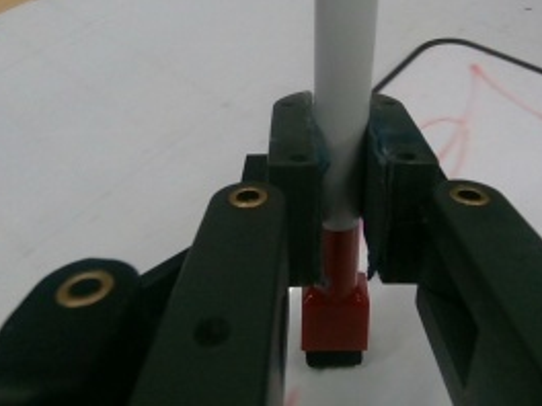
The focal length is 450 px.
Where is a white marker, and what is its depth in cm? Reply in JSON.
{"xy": [337, 1], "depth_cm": 7.9}
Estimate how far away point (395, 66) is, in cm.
20.4
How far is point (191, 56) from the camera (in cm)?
21.3
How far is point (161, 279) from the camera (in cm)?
7.0
